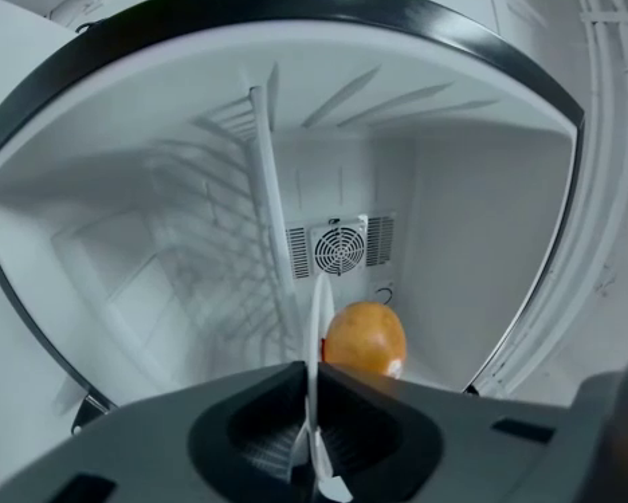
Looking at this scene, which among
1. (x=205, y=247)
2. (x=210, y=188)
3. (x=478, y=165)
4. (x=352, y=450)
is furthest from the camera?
(x=205, y=247)

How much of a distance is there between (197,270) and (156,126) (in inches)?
9.19

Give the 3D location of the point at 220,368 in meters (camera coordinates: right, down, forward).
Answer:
(-0.166, 0.205, 0.306)

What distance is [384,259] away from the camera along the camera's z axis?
34.0 cm

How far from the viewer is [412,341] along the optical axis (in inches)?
13.06

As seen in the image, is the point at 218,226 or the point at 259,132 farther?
the point at 218,226

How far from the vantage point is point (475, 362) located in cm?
20.8

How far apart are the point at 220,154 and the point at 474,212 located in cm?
31.0

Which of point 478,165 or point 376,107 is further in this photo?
point 478,165

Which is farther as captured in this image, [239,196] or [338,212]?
[338,212]

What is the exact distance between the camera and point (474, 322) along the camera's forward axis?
0.213 metres

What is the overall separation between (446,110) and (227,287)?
34.3cm

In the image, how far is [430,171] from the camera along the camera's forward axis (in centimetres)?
25.4

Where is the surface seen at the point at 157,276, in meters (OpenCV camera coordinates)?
(-0.197, 0.030, 0.217)

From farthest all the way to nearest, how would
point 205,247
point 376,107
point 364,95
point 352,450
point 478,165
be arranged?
point 205,247 > point 478,165 > point 376,107 > point 364,95 > point 352,450

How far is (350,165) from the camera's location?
0.862 feet

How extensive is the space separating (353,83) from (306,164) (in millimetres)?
175

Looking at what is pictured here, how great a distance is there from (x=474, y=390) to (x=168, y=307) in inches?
18.51

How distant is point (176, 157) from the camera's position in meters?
0.212

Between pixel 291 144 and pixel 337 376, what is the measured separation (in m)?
0.248

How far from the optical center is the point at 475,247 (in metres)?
0.204

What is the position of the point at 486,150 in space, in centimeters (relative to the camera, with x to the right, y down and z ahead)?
(17.9, -10.8, 16.3)

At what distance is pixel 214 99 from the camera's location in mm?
79
